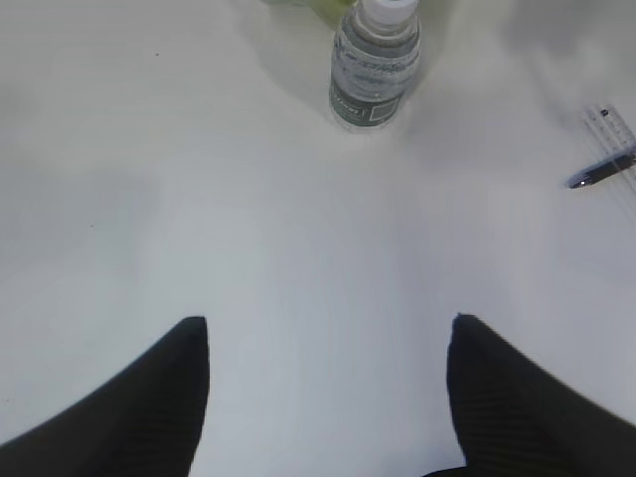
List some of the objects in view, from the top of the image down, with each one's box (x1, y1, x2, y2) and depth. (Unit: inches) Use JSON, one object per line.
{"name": "clear plastic bottle", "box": [330, 0, 420, 129], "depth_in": 12.0}
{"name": "clear plastic ruler", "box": [582, 104, 636, 193], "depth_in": 17.1}
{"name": "black pen", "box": [569, 151, 636, 189], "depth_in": 16.7}

